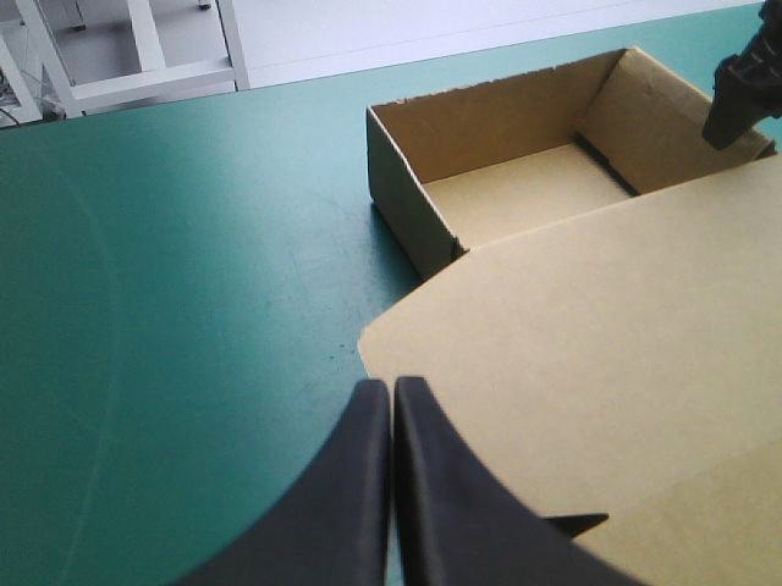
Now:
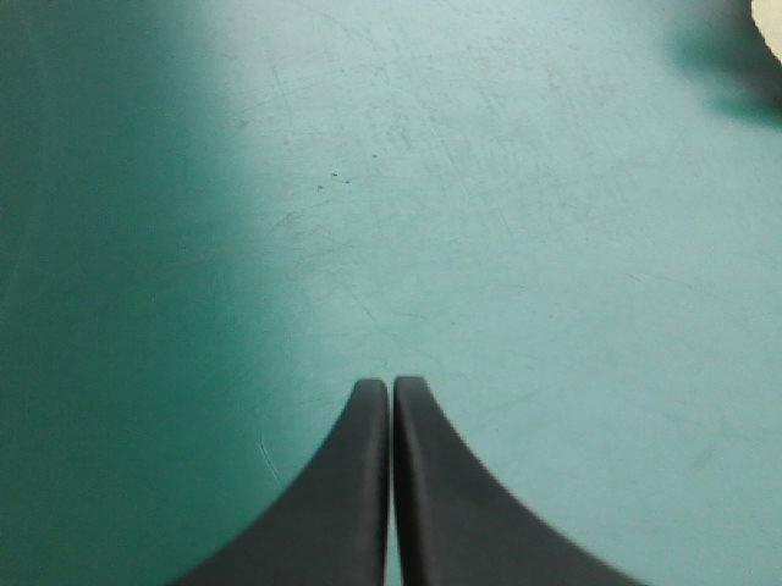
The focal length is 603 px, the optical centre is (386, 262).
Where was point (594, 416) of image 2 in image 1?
hidden
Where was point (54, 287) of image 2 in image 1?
[135, 449]
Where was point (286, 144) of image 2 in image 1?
[304, 314]
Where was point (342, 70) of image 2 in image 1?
[345, 244]
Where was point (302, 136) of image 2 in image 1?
[316, 306]
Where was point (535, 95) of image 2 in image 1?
hidden
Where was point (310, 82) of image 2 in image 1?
[321, 257]
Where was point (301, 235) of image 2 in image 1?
[319, 394]
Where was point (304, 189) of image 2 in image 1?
[320, 353]
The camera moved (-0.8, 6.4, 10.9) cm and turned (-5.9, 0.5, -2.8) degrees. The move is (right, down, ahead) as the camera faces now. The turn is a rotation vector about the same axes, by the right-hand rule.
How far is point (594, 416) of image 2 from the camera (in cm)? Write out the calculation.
Match in image 1: hidden, so can't triangulate
Depth by eye ≈ 27.6 cm
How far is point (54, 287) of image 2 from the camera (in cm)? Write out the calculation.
Match in image 1: (135, 449)
Lens distortion: small
With the camera's turn undone = (135, 449) rotated by (5.9, -0.5, 2.8) degrees = (128, 371)
Parallax in y = 371 - 287 = 84 px
Pixels from centre = 371 - 262 = 109 px
Depth = (focal length × move down - pixels from centre × move ahead) / parallax = (603 × 6.4 - 109 × 10.9) / 84 = (3859.2 - 1188.1) / 84 = 2671.1 / 84 = 31.8 cm
